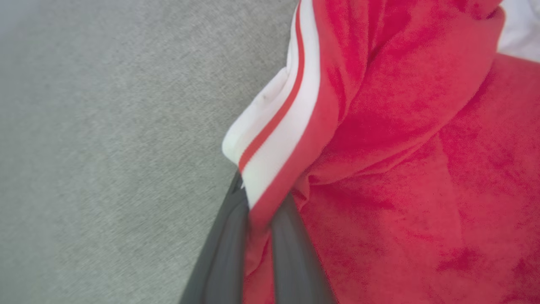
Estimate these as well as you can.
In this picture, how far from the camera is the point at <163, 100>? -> Approximately 0.132 meters.
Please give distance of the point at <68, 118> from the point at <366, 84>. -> Around 0.195 meters, point to point.
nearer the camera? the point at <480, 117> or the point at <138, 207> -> The point at <480, 117> is the nearer one.
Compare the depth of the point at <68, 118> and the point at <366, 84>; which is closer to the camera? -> Closer: the point at <366, 84>
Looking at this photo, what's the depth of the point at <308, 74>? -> I'd say 0.093 meters.
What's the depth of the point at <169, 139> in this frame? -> 0.131 meters or so.
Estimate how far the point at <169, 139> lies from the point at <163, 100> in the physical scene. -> That's roughly 0.025 meters.
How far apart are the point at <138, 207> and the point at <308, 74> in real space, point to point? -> It comes to 0.132 meters.
